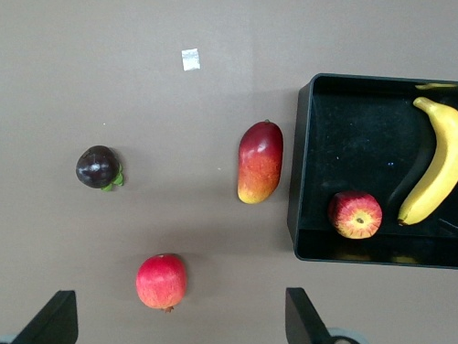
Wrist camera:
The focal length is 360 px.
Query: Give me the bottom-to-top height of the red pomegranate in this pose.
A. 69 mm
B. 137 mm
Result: A.
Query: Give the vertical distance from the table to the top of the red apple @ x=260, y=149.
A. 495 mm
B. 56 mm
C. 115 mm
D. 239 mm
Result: B.
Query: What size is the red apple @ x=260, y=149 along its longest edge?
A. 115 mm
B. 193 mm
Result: A.
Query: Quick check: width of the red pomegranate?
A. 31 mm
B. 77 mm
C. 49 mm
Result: B.
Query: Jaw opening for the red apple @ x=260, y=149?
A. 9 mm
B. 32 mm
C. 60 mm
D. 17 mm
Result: C.
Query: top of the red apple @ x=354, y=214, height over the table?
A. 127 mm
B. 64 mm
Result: B.
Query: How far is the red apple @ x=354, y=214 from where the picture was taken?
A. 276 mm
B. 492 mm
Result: B.
